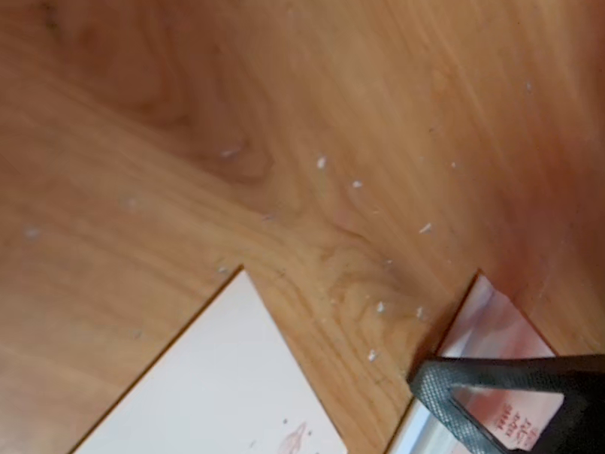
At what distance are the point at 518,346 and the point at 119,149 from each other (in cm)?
24.2

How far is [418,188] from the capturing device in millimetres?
184

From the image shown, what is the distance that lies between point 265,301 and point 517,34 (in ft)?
0.434

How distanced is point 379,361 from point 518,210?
0.095 meters

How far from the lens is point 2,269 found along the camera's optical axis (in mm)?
85

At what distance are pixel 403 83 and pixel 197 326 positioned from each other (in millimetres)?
91

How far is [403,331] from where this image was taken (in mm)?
202

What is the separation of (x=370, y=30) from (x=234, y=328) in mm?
83

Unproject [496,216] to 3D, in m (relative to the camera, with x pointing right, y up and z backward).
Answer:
(0.074, 0.003, -0.233)

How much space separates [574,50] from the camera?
24.4 cm

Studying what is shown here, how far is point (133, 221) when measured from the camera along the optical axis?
0.104m

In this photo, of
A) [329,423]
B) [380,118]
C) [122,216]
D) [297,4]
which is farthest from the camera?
[329,423]

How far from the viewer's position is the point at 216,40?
4.35 inches

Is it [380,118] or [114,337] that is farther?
[380,118]

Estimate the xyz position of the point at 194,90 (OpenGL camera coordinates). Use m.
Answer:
(-0.024, 0.028, -0.109)

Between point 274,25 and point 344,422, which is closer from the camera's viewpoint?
point 274,25

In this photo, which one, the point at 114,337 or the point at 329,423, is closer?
the point at 114,337

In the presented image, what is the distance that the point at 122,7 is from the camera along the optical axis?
0.303 feet

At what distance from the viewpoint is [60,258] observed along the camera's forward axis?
0.306 feet

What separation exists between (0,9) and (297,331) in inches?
4.44

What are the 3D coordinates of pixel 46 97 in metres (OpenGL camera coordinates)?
(-0.046, 0.022, -0.085)

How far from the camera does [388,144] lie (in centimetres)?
16.6

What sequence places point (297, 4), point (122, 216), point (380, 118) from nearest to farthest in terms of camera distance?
point (122, 216)
point (297, 4)
point (380, 118)
